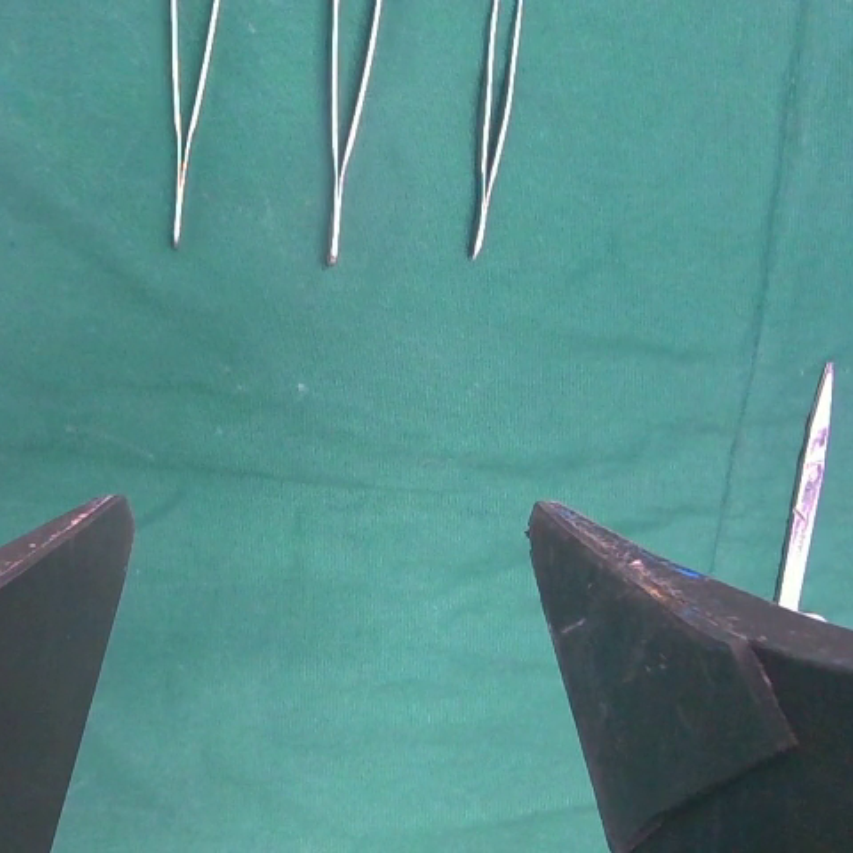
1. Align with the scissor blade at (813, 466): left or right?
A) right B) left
A
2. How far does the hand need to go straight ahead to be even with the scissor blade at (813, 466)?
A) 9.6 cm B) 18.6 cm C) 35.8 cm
A
